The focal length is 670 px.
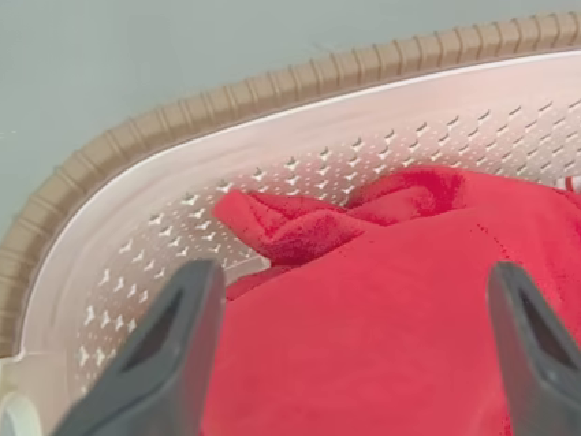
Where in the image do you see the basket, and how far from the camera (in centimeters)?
[429, 53], 20.7 centimeters

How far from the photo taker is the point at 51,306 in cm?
19.8

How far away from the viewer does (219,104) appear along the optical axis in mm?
194

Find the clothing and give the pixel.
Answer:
(358, 394)

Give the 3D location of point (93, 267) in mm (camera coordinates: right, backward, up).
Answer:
(-60, -210, -16)

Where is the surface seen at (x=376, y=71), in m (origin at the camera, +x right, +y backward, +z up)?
(0.027, -0.205, 0.044)

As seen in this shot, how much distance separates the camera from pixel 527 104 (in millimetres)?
253

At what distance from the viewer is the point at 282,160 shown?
23.3 centimetres

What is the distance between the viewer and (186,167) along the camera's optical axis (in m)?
0.210

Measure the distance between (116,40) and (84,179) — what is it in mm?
192

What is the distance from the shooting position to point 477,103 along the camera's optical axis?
24.2 centimetres

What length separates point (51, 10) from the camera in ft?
1.194

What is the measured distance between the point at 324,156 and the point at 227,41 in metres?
0.153

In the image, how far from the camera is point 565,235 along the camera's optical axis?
10.27 inches
